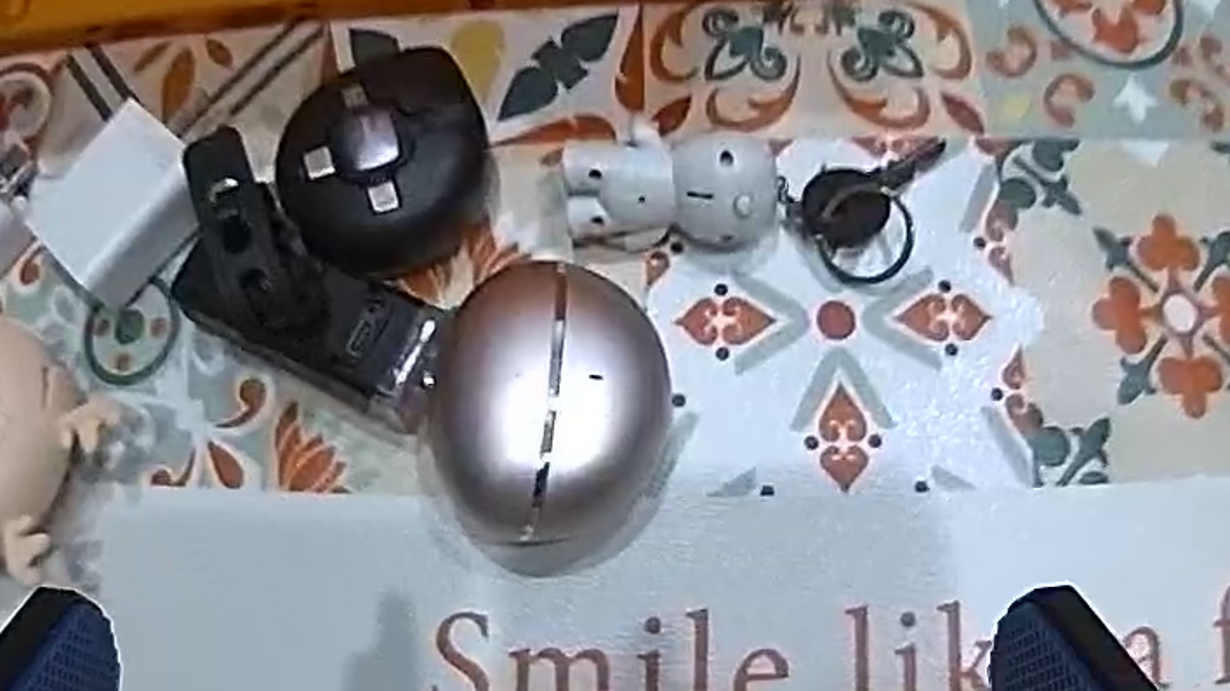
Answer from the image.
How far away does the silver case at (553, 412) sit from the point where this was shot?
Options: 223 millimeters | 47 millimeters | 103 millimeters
223 millimeters
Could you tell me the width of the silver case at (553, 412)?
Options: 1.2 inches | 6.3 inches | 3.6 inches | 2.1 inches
2.1 inches
